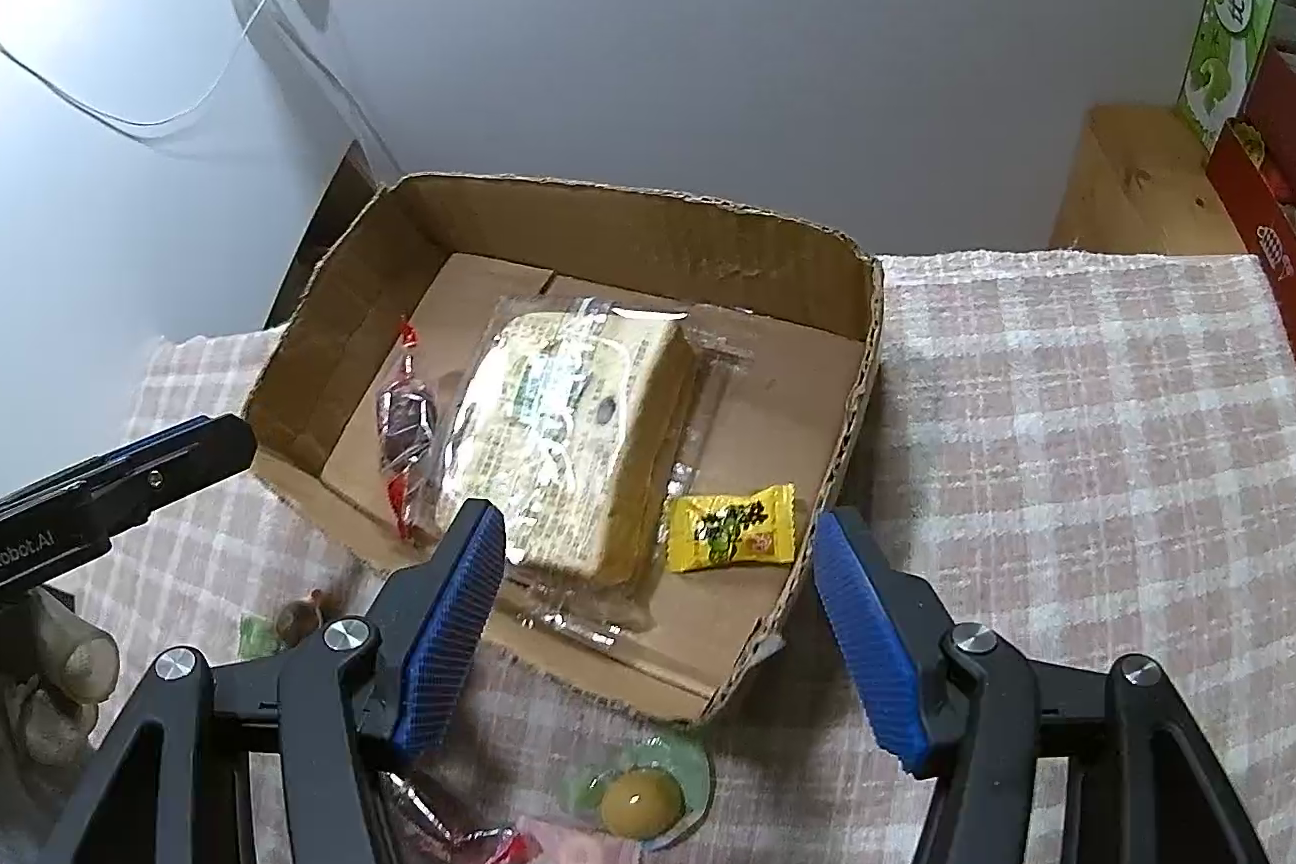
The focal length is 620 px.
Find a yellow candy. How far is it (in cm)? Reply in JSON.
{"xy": [731, 525], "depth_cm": 21.5}
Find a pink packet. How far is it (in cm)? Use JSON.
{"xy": [579, 855], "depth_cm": 17.1}
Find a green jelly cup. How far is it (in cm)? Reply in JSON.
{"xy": [644, 796], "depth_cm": 17.5}
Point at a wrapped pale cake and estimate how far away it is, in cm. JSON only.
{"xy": [571, 425], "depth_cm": 22.8}
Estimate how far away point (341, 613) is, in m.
0.258
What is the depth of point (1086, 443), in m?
0.201
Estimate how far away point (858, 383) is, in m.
0.179
